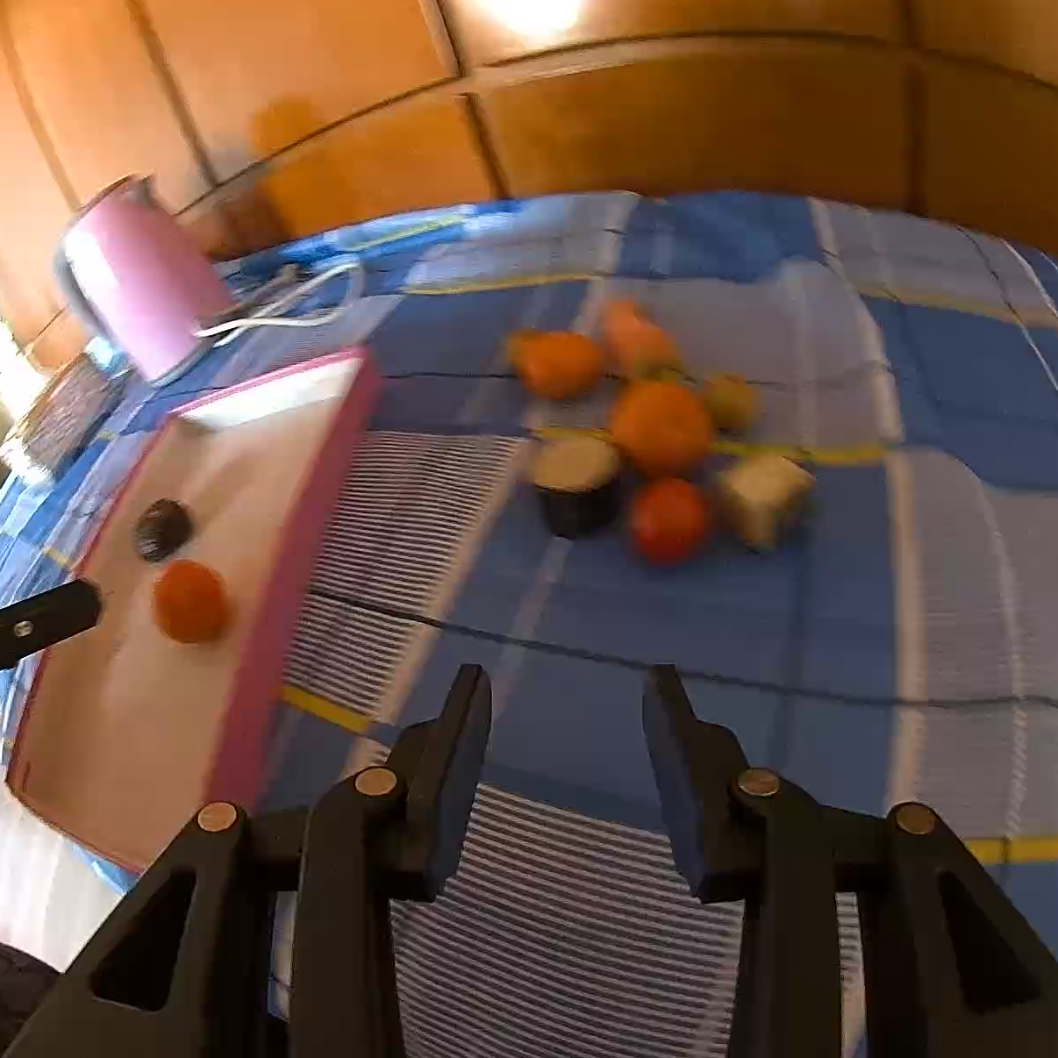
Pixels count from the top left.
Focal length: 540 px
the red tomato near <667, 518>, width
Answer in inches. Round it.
I'd say 1in.
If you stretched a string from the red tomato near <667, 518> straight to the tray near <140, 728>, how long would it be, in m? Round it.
It comes to 0.26m.
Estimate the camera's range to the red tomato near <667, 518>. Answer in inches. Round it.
7in from the camera.
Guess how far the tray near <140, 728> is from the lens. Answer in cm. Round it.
Depth: 19cm.
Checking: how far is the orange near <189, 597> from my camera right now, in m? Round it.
The depth is 0.20m.
